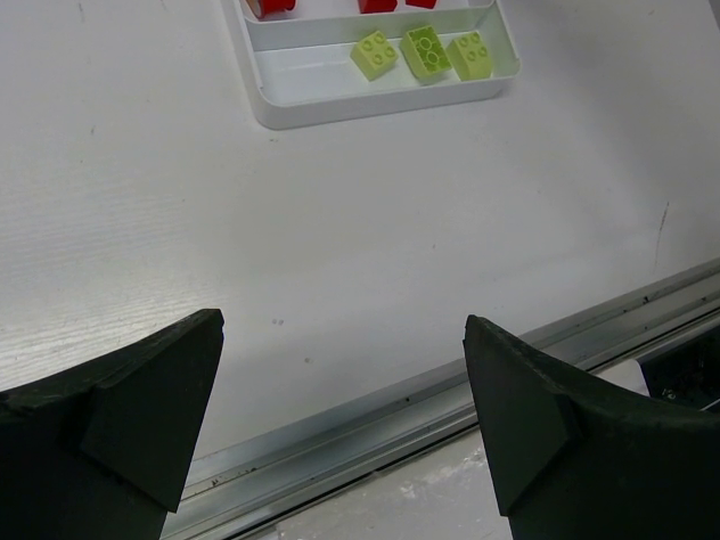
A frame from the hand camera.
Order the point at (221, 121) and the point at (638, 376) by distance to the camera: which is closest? The point at (221, 121)
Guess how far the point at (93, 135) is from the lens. 35.1 centimeters
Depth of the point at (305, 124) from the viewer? 40.5 centimeters
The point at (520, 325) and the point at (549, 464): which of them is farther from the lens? The point at (520, 325)
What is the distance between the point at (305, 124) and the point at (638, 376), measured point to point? 42.9 centimeters
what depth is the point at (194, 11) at 39.2 centimeters
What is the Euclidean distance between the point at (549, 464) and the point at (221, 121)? 37.7 centimeters
